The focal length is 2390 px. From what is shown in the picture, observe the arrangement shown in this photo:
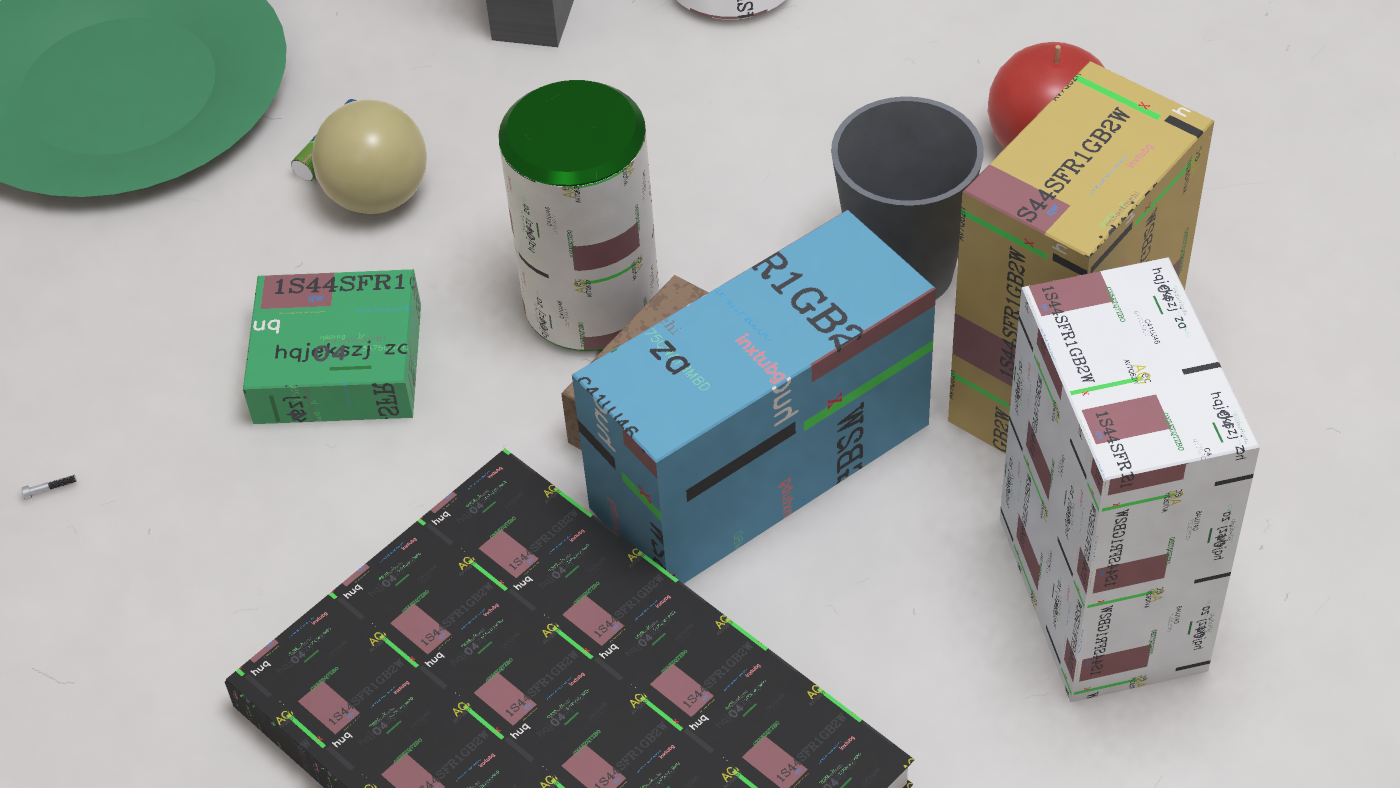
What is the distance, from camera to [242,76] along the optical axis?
49.55 inches

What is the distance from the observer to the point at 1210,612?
38.59 inches

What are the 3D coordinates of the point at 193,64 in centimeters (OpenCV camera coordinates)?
(-27.0, -17.6, 127.5)

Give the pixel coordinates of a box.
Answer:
(1068, 220)

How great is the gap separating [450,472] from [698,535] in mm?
133

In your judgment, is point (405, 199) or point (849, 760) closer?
point (849, 760)

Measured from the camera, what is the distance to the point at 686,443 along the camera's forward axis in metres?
0.985

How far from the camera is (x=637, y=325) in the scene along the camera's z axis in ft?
3.619

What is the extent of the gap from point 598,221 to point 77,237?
30.0cm

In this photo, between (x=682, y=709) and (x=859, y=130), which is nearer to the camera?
(x=682, y=709)

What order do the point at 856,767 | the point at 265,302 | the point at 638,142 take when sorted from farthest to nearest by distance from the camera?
the point at 265,302 → the point at 638,142 → the point at 856,767

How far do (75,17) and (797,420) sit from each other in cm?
51.4

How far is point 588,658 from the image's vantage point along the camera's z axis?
1011 mm

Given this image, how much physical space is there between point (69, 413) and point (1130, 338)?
0.509m

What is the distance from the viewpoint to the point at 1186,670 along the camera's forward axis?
1.012m

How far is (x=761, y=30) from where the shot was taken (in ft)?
4.198

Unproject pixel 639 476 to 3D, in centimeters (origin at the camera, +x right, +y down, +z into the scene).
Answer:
(-2.5, 3.5, 100.5)

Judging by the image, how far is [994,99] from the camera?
3.881ft
